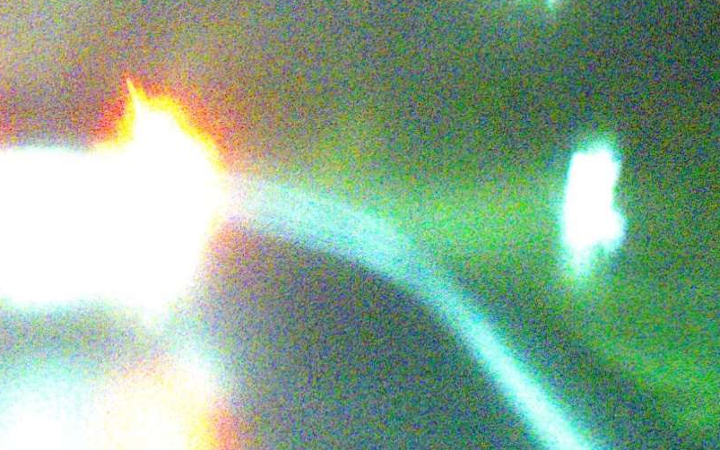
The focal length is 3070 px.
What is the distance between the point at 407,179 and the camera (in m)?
47.4

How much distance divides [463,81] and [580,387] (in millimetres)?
30950

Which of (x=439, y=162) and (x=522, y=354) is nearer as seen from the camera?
(x=522, y=354)

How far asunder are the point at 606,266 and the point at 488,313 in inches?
153

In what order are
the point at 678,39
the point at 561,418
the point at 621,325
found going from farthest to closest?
the point at 678,39
the point at 621,325
the point at 561,418

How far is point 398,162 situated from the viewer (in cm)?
4775

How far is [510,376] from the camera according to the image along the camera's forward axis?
15044 mm

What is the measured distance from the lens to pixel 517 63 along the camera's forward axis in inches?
1753

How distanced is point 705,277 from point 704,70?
44.6 feet

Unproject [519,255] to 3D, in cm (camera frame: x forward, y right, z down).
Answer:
(2488, 128, 25)

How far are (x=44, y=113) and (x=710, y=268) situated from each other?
1031 cm

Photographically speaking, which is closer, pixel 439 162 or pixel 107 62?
pixel 107 62

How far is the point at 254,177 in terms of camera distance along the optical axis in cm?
1584

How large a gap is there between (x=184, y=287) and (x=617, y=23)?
27616mm

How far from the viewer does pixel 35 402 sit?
15809 millimetres

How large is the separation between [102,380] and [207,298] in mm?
693

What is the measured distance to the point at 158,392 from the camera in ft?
50.8

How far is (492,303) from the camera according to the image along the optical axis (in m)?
19.8

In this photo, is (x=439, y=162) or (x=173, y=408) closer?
(x=173, y=408)

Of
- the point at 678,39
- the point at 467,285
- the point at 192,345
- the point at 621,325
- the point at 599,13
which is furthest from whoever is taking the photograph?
the point at 599,13

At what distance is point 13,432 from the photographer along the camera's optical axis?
51.5ft

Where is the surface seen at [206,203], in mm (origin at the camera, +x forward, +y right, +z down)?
(15832, -789, -109)

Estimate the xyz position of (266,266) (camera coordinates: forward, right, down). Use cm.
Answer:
(1576, -48, 21)
